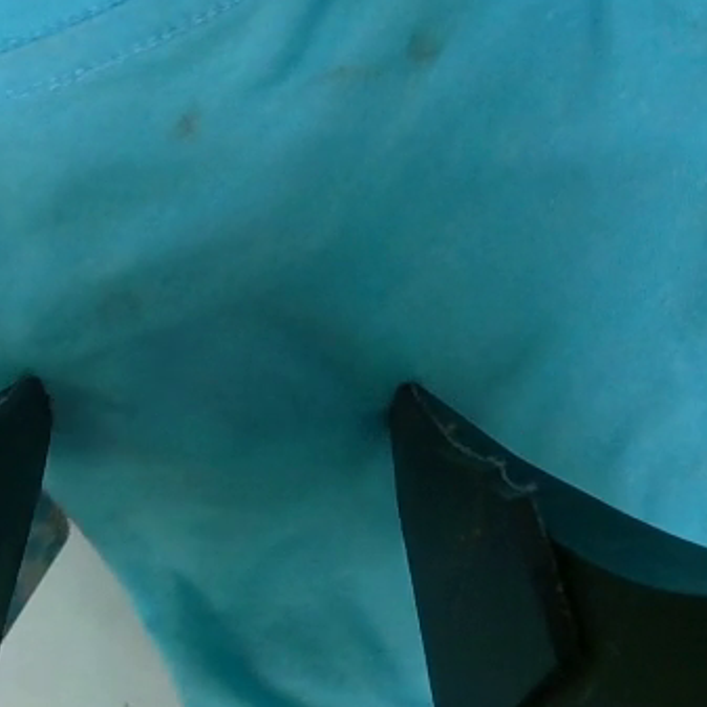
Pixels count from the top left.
From where the picture was taken, the cloth at (225, 116) is about 126 mm away.
Taken left-right from the claw, the cloth at (225, 116) is located 2 mm right.
